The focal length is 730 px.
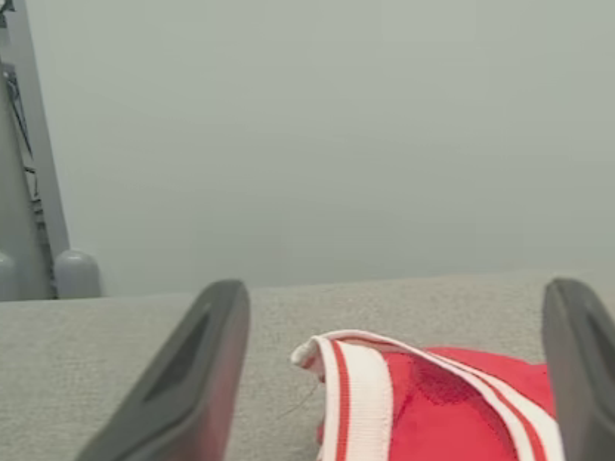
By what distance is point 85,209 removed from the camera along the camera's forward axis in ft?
2.400

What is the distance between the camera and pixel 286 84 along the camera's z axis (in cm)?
68.6

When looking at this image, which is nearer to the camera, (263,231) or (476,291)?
(476,291)

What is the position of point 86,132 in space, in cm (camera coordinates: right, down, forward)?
(-20.5, -9.1, 69.8)

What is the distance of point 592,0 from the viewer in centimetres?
66.3

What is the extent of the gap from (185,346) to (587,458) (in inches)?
2.03

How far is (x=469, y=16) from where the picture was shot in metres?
0.666

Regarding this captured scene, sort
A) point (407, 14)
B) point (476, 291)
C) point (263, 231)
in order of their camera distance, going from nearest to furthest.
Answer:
point (476, 291)
point (407, 14)
point (263, 231)

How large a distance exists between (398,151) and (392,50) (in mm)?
100

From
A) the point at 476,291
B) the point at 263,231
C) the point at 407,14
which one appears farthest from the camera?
the point at 263,231

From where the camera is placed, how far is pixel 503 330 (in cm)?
38.8

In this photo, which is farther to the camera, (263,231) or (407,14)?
(263,231)

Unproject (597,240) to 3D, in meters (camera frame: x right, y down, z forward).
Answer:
(0.318, 0.010, 0.776)

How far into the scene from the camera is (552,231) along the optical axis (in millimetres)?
768

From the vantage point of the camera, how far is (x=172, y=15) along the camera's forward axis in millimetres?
656

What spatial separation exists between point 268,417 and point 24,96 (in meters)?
0.475

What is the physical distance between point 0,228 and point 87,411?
0.463 meters

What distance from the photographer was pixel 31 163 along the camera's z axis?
725 millimetres

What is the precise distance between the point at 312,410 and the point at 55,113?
1.542ft

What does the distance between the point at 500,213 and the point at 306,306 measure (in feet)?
1.295

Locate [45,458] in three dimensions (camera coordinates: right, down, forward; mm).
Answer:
(-104, 91, 300)

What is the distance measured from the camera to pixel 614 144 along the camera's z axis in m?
0.728
